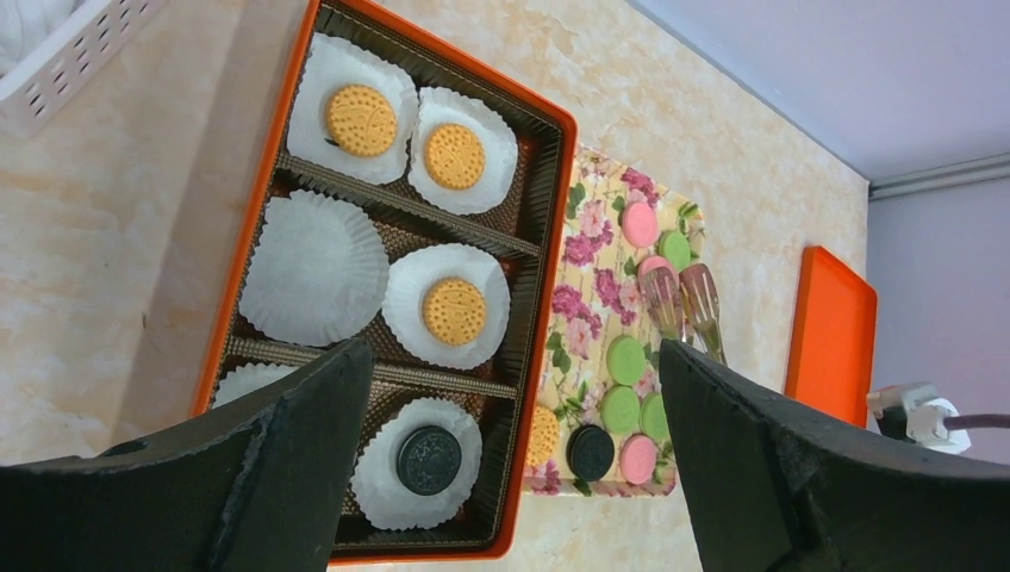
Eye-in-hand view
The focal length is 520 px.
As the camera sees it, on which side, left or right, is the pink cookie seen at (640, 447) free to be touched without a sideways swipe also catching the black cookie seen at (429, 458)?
Right.

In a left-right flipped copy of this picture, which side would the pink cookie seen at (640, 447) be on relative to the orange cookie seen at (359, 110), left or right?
Left.

